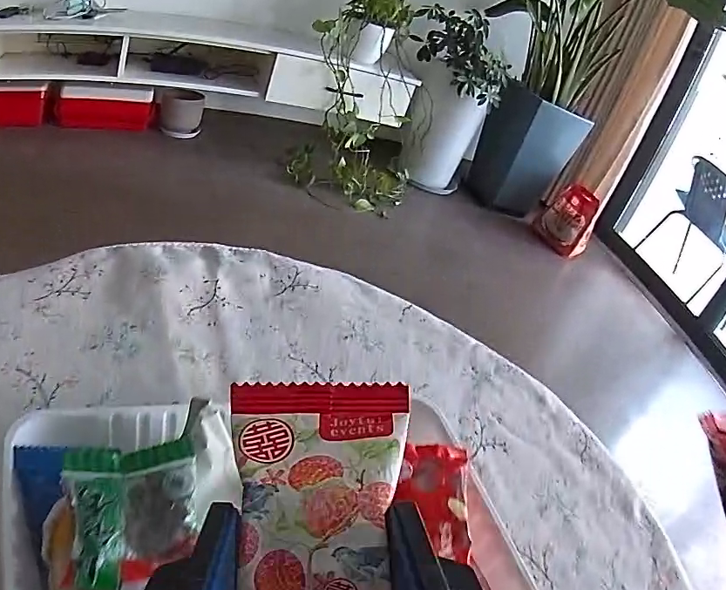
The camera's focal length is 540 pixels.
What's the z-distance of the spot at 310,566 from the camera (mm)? 104 mm
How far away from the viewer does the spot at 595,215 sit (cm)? 215 cm
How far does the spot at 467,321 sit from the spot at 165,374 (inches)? 50 in
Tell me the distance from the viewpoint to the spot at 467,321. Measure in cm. 153 cm
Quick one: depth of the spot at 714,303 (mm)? 2102 mm
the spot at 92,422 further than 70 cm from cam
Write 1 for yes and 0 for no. 0
